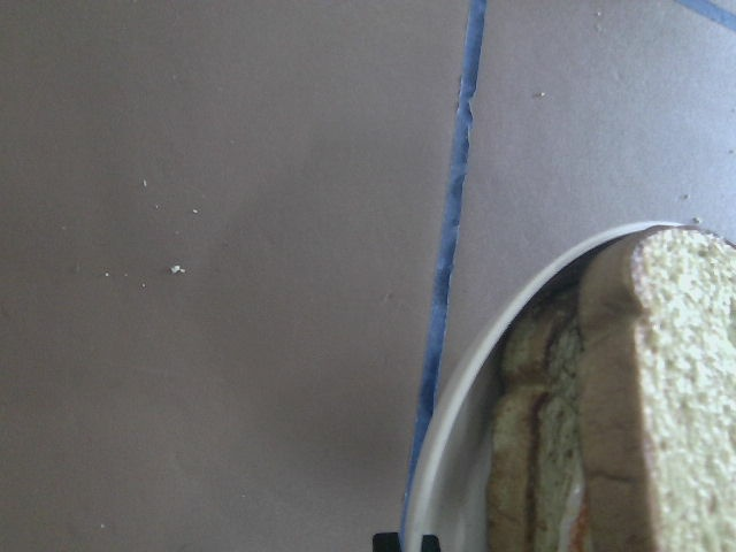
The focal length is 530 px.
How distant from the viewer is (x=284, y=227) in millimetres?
229

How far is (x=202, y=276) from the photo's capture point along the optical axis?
0.22 meters

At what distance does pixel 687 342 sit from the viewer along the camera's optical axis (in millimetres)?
146

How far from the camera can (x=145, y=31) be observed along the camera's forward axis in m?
0.20

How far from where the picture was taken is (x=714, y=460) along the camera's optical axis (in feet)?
0.46

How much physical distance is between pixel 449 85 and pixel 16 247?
0.20m

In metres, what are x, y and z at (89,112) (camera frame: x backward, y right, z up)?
(-0.198, -0.104, 0.062)

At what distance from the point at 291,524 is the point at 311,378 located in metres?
0.06

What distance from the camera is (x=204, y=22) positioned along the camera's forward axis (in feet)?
0.70

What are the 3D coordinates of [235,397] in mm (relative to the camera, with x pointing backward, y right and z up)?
(-222, -55, -49)

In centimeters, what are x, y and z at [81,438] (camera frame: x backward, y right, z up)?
(-20.0, -10.7, -6.0)

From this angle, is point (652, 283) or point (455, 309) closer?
point (652, 283)

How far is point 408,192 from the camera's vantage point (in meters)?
0.25

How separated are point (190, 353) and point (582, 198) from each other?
219mm

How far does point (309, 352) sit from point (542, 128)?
16.9 centimetres

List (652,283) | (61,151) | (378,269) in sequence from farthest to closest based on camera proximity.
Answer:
(378,269) → (61,151) → (652,283)

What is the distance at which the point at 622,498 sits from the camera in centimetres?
13.0

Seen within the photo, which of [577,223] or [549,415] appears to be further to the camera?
[577,223]

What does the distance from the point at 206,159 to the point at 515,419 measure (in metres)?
0.15

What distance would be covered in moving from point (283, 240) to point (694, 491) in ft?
0.55

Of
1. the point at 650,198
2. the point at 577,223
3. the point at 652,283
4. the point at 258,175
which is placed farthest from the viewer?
the point at 650,198

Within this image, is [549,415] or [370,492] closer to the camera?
[549,415]

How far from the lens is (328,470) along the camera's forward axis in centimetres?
24.0
